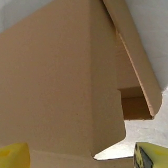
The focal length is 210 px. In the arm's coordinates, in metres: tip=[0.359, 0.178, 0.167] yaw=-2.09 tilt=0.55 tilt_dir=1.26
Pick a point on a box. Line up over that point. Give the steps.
Box: at (43, 85)
Where the gripper would land: (159, 37)
Gap right in the image: about -0.078 m
Gap up in the image: about -0.029 m
Image right, in the arm's axes = (cos(yaw), sin(yaw)) = (cos(-2.09), sin(-2.09)) = (-0.496, -0.868)
Image up, in the arm's axes = (-sin(yaw), cos(yaw)) = (0.868, -0.496)
Move = gap right * image right + gap up * image up = -0.078 * (-0.496, -0.868) + (-0.029) * (0.868, -0.496) = (0.014, 0.082) m
Goal = tip + move = (0.359, 0.178) + (0.014, 0.082) = (0.373, 0.260) m
Distance to move = sqrt(0.014^2 + 0.082^2) = 0.083 m
Already lined up (within 0.02 m)? 0.083 >= 0.02, so no
